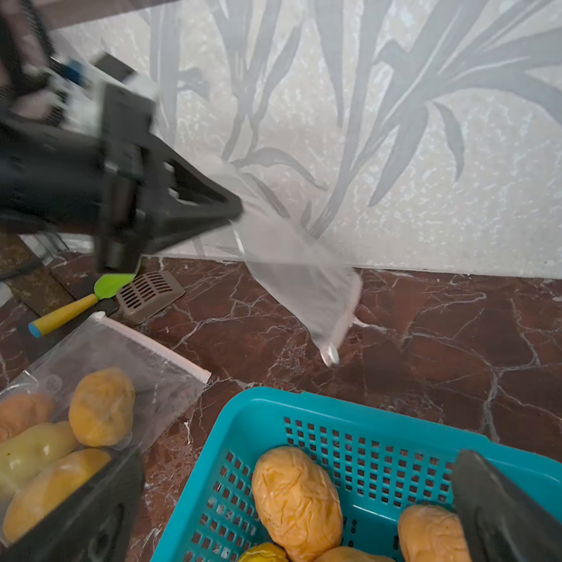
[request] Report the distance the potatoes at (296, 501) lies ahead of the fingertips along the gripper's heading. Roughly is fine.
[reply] Something like 9 centimeters.
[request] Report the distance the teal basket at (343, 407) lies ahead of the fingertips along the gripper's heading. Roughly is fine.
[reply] Something like 12 centimeters.
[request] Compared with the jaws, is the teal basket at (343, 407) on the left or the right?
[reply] For the teal basket at (343, 407), it's right.
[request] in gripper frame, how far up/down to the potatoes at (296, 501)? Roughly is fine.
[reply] Move 16 centimeters down.
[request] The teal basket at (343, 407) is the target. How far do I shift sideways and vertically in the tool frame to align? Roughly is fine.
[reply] Shift 4 centimeters right and 11 centimeters down.
